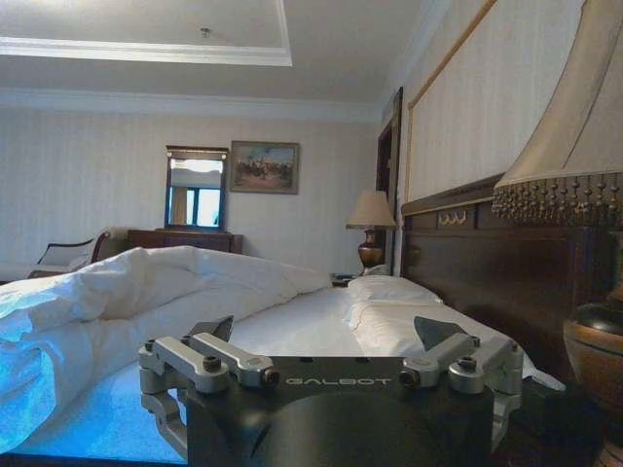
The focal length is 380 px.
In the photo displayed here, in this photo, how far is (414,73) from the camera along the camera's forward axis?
284.6cm

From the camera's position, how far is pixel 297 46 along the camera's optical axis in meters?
3.089

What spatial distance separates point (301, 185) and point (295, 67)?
4.315 ft

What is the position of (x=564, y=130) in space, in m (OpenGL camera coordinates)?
(0.333, 0.137, -0.491)

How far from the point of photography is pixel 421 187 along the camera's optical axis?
244.6 centimetres

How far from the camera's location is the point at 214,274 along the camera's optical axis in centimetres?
146.6

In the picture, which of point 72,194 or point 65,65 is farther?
point 72,194

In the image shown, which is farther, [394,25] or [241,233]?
[241,233]

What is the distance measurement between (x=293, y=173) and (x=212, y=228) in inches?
43.85

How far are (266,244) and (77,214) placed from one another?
223.8cm

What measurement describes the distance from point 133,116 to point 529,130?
432.1 centimetres

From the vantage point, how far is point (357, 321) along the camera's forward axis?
1.456m

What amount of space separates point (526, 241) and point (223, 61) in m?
3.135

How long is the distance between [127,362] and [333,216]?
11.565 feet

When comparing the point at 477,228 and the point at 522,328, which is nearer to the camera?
the point at 522,328

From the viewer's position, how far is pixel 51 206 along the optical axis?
442.7 cm

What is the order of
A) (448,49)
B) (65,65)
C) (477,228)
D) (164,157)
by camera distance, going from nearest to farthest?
(477,228)
(448,49)
(65,65)
(164,157)

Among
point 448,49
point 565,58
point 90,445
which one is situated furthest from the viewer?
point 448,49

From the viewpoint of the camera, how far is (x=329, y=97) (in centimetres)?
420.0

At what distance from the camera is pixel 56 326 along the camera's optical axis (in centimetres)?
86.3

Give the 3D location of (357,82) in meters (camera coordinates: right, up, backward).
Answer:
(0.497, 1.514, -3.747)

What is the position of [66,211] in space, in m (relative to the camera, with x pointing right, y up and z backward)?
(-2.806, 0.284, -4.425)

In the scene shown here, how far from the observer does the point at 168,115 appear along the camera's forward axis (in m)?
4.397
